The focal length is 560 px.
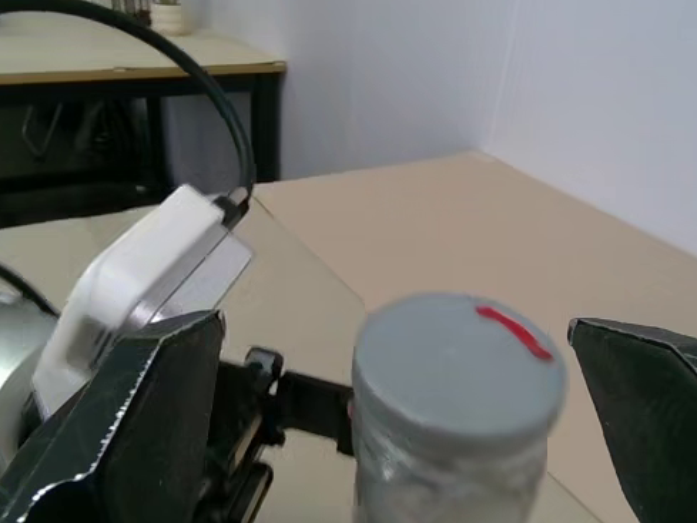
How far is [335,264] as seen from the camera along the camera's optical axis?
0.53 metres

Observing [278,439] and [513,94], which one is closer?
[278,439]

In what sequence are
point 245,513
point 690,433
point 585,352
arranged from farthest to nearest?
point 245,513
point 585,352
point 690,433

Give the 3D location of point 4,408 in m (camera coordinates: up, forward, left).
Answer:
(-0.048, 0.178, 0.111)

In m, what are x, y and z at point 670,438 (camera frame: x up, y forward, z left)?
(-0.024, 0.073, -0.044)

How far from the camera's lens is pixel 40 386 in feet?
0.49

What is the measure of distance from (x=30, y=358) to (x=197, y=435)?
12.7cm

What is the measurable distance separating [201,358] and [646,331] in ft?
0.23

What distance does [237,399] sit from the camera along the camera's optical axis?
0.17 metres

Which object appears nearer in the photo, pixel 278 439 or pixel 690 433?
pixel 690 433

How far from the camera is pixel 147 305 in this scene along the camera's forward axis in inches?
4.95

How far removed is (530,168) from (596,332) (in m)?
0.75

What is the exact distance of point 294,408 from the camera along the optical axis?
0.19 m

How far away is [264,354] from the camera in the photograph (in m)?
0.19

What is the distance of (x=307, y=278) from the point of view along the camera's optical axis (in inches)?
19.91

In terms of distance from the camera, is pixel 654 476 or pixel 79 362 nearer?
pixel 654 476

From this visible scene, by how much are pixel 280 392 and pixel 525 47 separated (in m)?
0.72

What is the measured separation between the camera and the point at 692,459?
6.8 centimetres

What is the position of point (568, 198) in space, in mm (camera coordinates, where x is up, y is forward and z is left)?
(86, 753, -301)

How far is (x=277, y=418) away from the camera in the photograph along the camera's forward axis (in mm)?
189

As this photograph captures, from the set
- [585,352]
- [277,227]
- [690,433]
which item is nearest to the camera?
[690,433]
